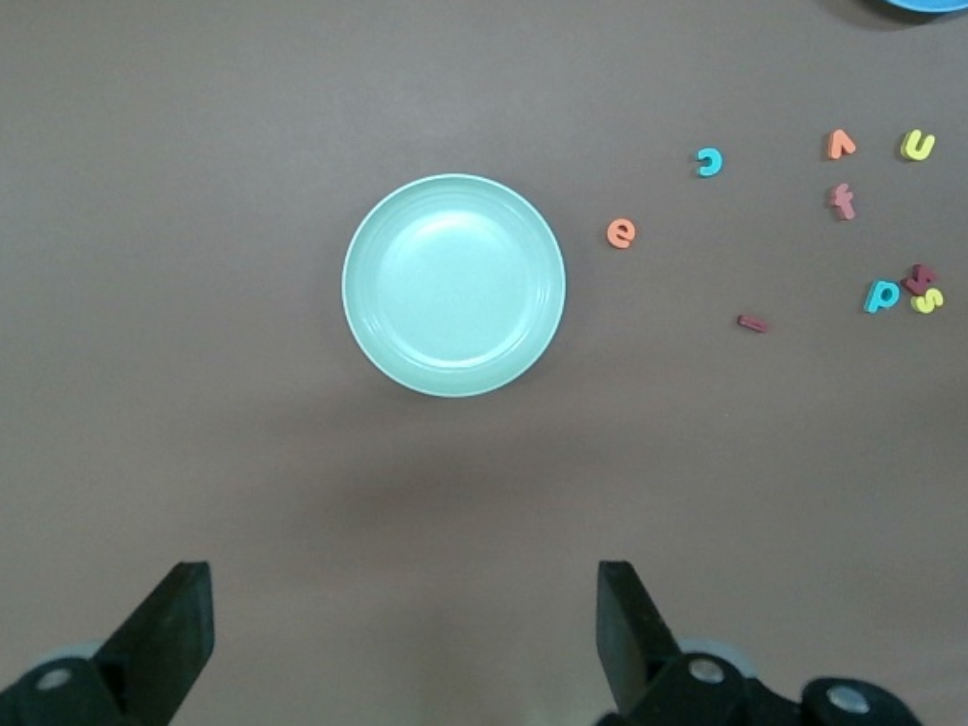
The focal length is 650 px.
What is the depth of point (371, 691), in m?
0.660
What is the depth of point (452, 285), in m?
0.596
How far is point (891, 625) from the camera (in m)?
0.661
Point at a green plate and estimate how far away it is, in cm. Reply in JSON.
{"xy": [452, 275], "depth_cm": 59.5}
